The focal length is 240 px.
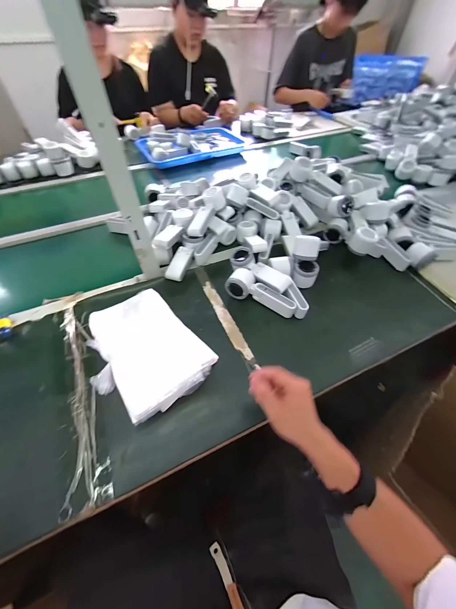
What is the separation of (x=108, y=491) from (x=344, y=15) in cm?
215.5

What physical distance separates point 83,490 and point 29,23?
252.9 cm

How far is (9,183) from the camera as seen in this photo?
959 mm

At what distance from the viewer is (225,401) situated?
0.432 metres

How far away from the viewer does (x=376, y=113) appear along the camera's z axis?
1.269m

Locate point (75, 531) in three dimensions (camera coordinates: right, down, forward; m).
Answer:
(-0.331, 0.493, 0.528)

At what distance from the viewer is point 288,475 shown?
53.7cm

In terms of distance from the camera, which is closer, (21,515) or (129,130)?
(21,515)

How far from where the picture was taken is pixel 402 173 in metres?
0.990

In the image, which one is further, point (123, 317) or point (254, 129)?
point (254, 129)

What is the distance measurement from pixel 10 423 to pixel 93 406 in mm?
143

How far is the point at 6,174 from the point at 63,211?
0.934 meters

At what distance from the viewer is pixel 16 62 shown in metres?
1.588

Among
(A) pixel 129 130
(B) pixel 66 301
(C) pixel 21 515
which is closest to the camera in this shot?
(C) pixel 21 515

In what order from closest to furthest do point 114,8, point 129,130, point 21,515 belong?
1. point 21,515
2. point 129,130
3. point 114,8

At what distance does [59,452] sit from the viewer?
39.5cm

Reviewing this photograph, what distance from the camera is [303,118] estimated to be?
1351 mm

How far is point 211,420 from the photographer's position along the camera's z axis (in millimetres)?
418

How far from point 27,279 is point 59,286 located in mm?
211

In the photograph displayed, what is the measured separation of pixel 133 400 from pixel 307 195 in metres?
0.732

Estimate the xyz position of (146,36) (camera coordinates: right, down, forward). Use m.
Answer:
(-0.654, -2.130, 1.937)

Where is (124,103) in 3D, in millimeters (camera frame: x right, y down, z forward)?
(-634, -1228, 1484)

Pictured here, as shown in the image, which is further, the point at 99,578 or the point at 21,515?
the point at 99,578
